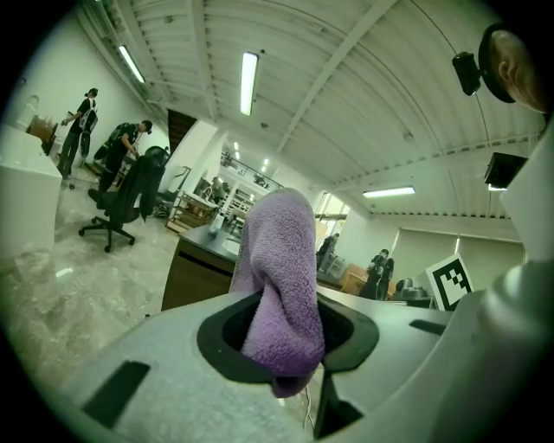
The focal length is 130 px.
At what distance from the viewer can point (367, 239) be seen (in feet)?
13.236

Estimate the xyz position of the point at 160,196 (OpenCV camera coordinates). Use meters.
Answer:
(-3.191, -0.660, 2.686)

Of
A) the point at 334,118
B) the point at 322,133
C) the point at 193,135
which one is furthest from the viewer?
the point at 193,135

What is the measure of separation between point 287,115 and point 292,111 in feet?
0.499

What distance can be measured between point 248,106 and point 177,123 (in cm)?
337.0

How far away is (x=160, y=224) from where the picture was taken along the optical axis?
6.714 feet

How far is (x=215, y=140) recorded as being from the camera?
2.740 metres

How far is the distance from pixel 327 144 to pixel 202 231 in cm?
267.7

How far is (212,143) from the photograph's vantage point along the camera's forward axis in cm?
272.4

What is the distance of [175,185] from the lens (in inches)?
117.52

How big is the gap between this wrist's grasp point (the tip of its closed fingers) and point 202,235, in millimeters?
670

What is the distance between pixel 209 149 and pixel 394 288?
5.580 m

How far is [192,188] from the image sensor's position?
277.4 cm

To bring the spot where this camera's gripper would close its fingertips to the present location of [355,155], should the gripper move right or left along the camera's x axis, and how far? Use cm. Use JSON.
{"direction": "right", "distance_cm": 142.6}

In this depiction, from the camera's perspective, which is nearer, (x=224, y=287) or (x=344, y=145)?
(x=224, y=287)

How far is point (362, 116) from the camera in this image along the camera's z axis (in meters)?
1.380

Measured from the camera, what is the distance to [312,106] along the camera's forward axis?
164.0cm

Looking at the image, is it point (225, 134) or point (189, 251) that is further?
point (225, 134)

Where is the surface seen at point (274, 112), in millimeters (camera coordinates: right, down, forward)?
(-139, -2099, 2089)

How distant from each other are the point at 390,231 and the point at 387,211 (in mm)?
626

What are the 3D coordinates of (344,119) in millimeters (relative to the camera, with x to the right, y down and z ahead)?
(956, -1580, 1609)

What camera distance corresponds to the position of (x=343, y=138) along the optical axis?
199.5 cm

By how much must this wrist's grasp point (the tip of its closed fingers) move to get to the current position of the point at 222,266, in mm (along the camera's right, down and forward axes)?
(-270, 140, 418)

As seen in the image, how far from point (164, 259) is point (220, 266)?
4.763ft

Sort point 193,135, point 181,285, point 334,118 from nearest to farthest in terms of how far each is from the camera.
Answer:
1. point 181,285
2. point 334,118
3. point 193,135

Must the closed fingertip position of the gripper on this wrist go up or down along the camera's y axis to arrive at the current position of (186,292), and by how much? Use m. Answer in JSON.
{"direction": "down", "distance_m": 0.282}

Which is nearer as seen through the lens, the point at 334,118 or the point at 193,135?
the point at 334,118
